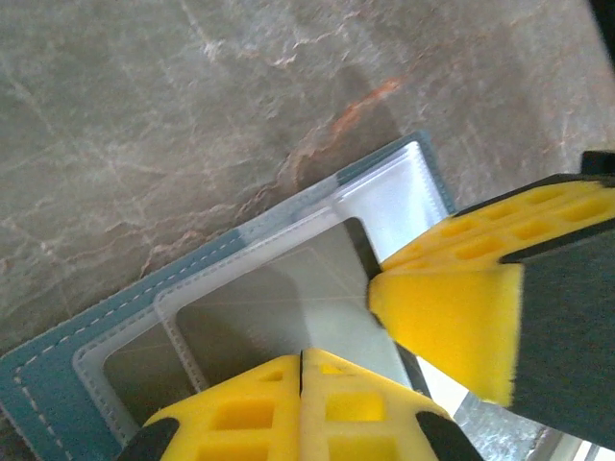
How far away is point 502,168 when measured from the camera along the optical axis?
21.8 cm

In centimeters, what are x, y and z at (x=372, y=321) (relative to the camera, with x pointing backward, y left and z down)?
(-12.1, -2.2, 2.9)

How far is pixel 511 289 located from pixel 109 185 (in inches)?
3.64

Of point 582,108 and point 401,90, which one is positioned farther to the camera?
point 582,108

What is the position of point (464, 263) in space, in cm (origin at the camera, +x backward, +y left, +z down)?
(-8.8, -3.8, 0.8)

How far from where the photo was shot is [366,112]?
15.0 centimetres

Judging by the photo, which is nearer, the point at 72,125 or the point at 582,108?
the point at 72,125

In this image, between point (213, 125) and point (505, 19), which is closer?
point (213, 125)

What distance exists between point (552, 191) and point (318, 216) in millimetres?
68

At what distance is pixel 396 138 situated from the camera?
16.0 cm

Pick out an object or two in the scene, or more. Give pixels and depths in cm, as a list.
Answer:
- card holder (43,384): 7.5 cm
- grey credit card (274,307): 10.7 cm

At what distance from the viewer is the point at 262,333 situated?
0.10 meters

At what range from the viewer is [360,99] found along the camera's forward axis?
0.15m

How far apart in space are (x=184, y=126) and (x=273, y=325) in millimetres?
60

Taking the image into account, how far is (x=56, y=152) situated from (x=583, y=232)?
0.11 m

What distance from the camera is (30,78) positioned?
82 mm

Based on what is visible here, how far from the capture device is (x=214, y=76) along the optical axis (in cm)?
11.0

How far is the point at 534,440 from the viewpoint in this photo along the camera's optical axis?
0.637 ft
